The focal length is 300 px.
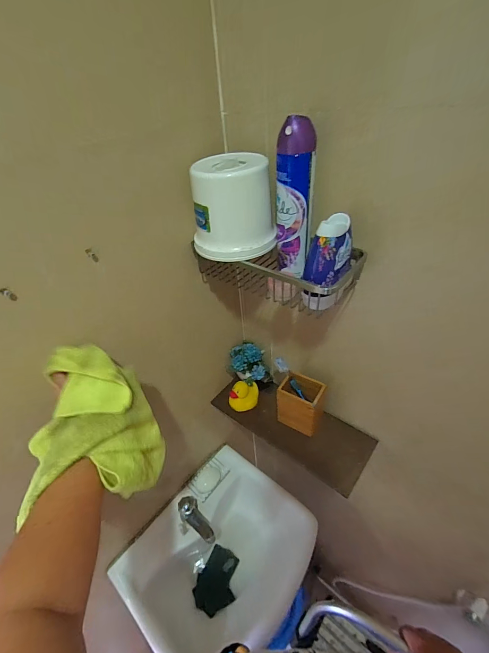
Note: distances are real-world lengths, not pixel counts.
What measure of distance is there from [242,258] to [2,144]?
342 millimetres

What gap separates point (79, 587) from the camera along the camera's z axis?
0.912 feet

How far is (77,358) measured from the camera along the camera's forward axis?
0.412 metres

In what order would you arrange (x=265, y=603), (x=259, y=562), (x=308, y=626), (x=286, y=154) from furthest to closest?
(x=259, y=562)
(x=265, y=603)
(x=308, y=626)
(x=286, y=154)

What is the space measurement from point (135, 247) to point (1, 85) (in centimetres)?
26.1

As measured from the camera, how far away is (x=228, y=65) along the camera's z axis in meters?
0.452

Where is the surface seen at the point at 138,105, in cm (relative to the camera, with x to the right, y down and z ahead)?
(-16.5, -34.0, 47.4)

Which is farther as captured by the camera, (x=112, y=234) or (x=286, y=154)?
(x=112, y=234)

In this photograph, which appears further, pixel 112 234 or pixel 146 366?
pixel 146 366

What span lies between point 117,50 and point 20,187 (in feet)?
0.771

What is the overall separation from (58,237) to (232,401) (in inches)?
19.79

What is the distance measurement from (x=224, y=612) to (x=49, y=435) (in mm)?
670

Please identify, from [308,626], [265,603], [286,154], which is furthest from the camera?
[265,603]

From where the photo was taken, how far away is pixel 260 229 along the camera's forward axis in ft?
1.586

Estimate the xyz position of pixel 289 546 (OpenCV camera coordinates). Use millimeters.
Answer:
(114, 565, 767)

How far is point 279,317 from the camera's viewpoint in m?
0.672

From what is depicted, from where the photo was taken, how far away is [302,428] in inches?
26.79

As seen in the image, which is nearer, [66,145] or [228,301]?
[66,145]

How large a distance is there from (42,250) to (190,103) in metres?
0.329

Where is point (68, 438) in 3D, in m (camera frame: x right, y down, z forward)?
(-0.214, 0.137, 0.357)

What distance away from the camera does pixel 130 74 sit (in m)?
0.450

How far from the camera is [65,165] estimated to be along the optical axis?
0.449 meters

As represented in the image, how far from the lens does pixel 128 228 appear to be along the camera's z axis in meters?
0.545
